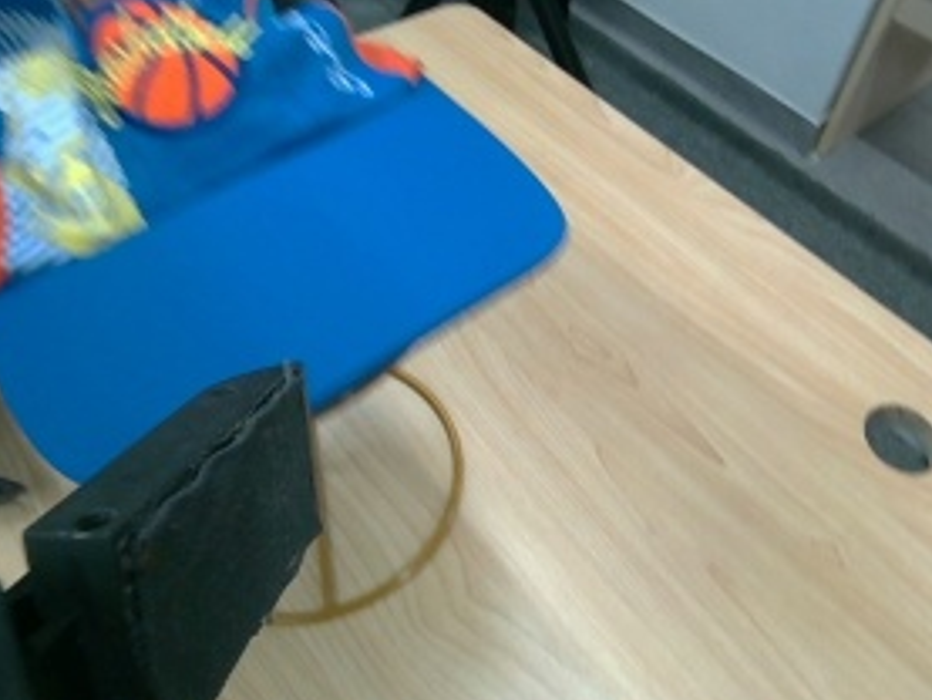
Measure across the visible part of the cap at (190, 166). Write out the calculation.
Real span ~ 13.2 cm
Endpoints: (1, 395), (325, 4)
Apparent span = sqrt((325 - 1)**2 + (395 - 4)**2) = 508 px
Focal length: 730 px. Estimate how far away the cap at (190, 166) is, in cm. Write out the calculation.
Distance = focal length * real span / apparent span = 730 * 13.2 / 508 = 19.0 cm
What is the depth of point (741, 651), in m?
0.364
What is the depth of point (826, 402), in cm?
46.2
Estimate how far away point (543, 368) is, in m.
0.454
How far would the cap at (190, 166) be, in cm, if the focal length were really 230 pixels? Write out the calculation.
Distance = focal length * real span / apparent span = 230 * 13.2 / 508 = 6.0 cm
